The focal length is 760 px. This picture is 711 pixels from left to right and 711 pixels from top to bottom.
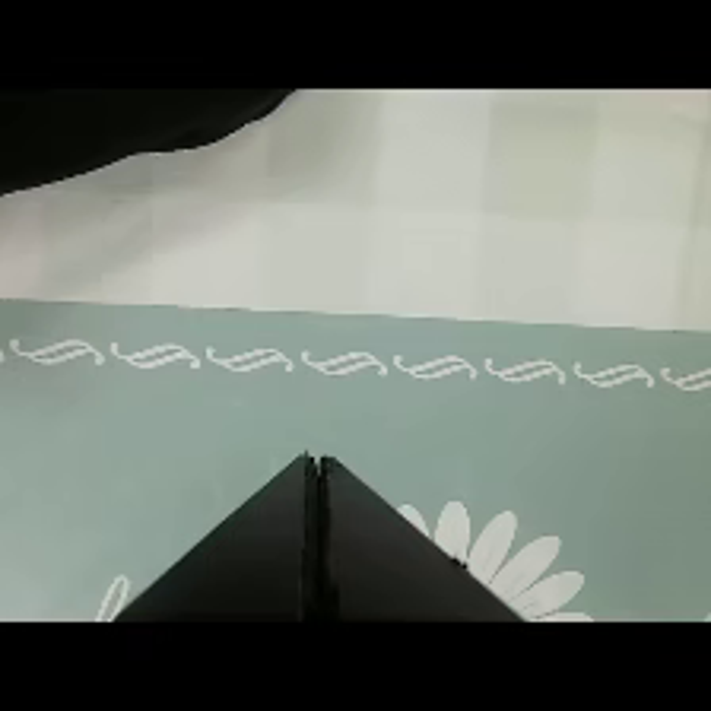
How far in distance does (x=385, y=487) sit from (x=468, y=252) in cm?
9.4

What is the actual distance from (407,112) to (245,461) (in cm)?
14.0

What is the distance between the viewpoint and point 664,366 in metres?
0.292

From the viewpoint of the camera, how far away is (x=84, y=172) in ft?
0.864

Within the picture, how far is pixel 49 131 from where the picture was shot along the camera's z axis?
244 mm

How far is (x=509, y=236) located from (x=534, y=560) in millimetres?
128

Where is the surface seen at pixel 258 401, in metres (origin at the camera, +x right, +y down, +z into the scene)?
(-0.027, 0.013, 0.285)

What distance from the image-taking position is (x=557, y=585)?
1.004 ft

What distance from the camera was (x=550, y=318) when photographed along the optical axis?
0.938ft

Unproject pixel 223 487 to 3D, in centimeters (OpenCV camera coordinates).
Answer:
(-4.1, 4.5, 28.9)

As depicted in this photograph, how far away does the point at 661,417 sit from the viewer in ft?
0.969

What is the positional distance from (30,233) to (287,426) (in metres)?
0.115

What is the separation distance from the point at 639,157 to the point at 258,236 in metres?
0.141

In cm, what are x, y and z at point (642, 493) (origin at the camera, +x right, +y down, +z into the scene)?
(12.3, 5.0, 30.1)

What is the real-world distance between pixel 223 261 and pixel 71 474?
9.8cm

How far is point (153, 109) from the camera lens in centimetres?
24.9

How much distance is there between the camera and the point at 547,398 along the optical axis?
0.957ft

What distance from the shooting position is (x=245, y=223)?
27.3cm
